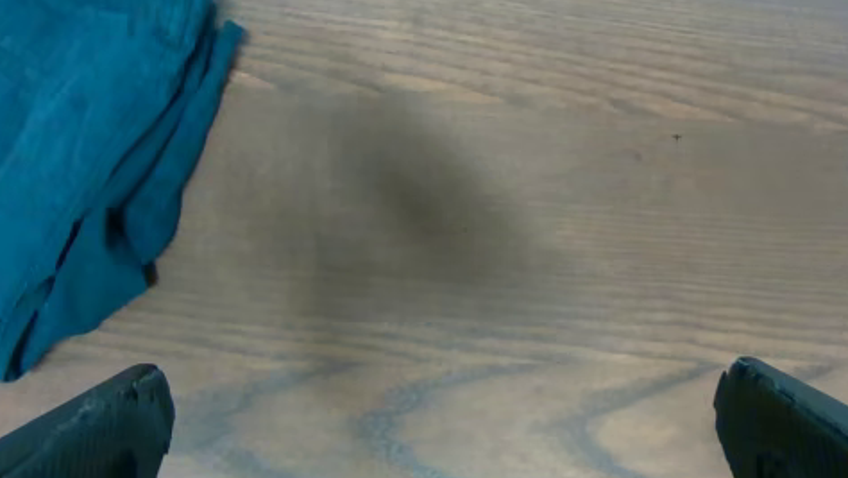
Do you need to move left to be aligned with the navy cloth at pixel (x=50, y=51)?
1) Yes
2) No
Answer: 1
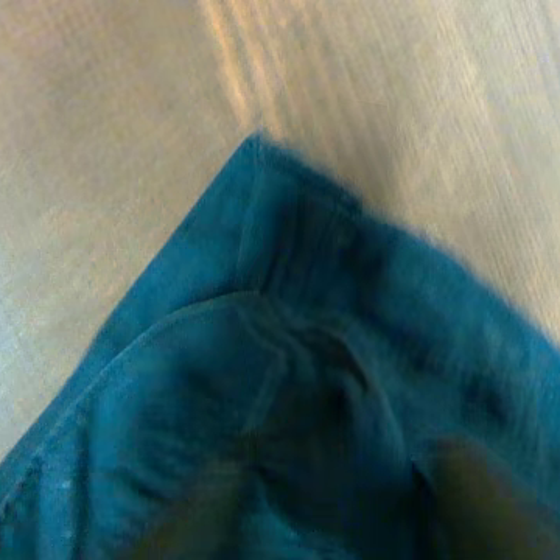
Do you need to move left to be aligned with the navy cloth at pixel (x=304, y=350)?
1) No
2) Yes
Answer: 2
